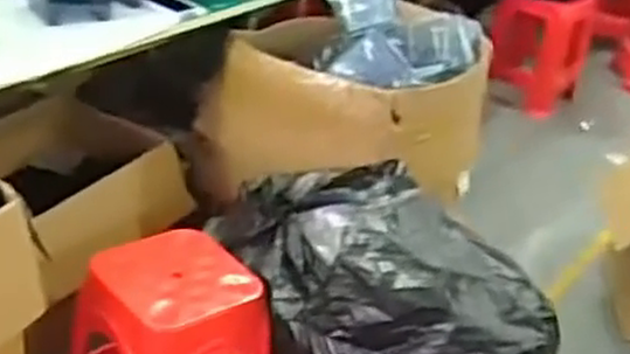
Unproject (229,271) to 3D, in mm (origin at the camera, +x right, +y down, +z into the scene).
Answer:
(-168, 187, 1698)

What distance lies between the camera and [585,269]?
2704 mm

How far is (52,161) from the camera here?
2.305 m

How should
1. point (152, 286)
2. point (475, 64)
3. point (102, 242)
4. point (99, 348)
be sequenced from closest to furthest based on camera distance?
1. point (152, 286)
2. point (99, 348)
3. point (102, 242)
4. point (475, 64)

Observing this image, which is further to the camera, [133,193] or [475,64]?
[475,64]

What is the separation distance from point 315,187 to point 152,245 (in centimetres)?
36.6

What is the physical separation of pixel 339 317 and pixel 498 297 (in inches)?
11.38

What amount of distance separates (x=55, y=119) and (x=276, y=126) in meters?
0.601

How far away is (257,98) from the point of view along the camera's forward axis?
7.238 ft

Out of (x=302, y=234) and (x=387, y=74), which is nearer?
(x=302, y=234)

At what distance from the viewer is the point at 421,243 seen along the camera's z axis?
64.87 inches

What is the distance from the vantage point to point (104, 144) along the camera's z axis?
2.405m

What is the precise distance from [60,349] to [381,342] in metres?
0.695

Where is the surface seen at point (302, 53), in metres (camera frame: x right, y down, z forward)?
(-0.045, -0.368, 2.653)

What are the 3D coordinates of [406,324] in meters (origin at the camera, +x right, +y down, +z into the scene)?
(0.160, 0.264, 1.578)

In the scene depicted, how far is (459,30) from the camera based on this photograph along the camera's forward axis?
257.6 cm

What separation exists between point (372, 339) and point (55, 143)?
1.143 meters

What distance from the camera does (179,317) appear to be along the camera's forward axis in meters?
1.554

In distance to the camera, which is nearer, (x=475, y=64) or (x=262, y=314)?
(x=262, y=314)

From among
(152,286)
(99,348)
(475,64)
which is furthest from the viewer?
(475,64)

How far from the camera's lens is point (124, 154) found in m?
2.440

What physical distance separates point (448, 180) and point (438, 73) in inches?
11.49

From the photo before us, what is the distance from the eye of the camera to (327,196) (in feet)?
6.002
